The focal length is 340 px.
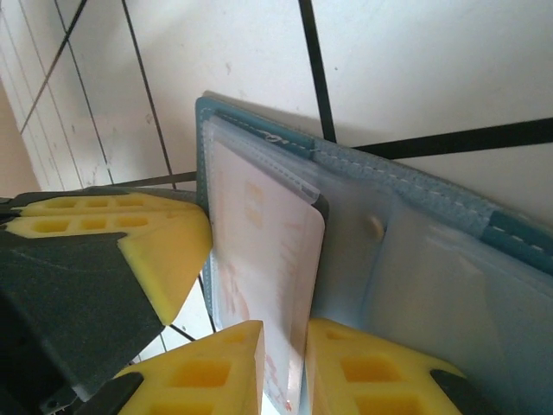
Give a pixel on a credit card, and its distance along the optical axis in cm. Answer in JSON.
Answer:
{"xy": [263, 233], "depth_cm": 9.8}

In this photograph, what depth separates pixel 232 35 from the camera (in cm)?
10.1

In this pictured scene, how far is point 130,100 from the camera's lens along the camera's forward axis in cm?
17.3

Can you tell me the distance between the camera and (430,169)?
6.9 centimetres

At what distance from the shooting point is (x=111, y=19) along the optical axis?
0.16m

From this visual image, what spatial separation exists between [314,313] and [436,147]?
2.20 inches

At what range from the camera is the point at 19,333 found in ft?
0.33

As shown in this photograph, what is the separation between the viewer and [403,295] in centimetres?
7.4

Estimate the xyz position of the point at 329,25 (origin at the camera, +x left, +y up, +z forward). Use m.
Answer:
(-0.012, 0.042, 0.077)

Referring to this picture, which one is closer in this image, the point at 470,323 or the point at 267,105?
the point at 470,323

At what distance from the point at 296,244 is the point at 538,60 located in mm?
59

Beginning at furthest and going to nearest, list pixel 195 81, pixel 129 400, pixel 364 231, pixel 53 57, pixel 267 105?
pixel 53 57 > pixel 195 81 > pixel 267 105 > pixel 364 231 > pixel 129 400

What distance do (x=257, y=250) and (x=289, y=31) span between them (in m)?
0.06

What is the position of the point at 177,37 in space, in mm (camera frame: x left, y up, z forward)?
(36, 63, 124)

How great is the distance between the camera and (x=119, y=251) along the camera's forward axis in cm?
9.9

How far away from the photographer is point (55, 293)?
95 millimetres

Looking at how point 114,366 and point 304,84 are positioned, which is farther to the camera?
point 114,366

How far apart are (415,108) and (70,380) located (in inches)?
4.82
